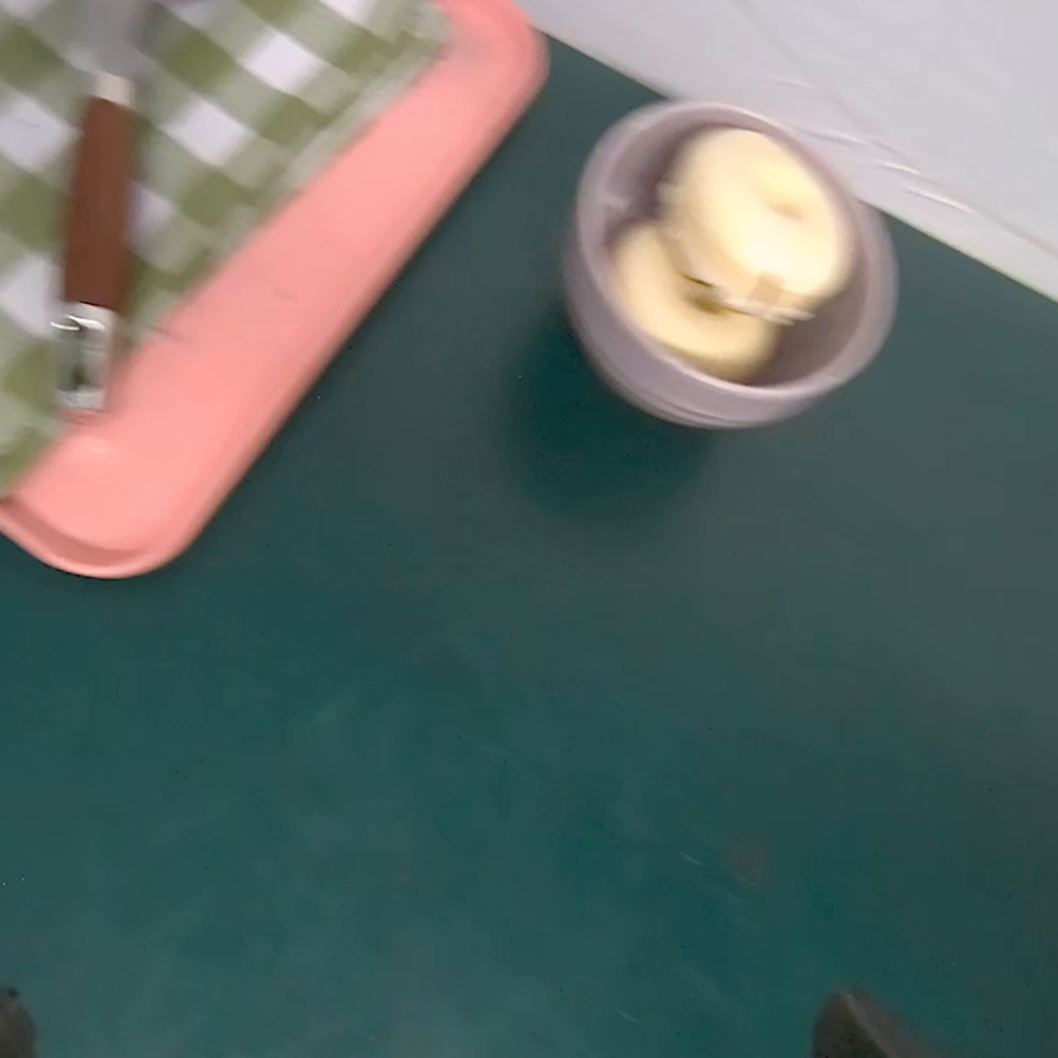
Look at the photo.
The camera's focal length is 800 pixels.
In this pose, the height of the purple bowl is 7.7 centimeters.
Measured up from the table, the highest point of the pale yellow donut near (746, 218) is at 7.9 centimeters.
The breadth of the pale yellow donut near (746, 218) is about 6.9 centimeters.
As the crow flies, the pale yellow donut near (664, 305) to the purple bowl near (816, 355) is 5.5 centimeters.
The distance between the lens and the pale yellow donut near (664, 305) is 28.7 centimeters.
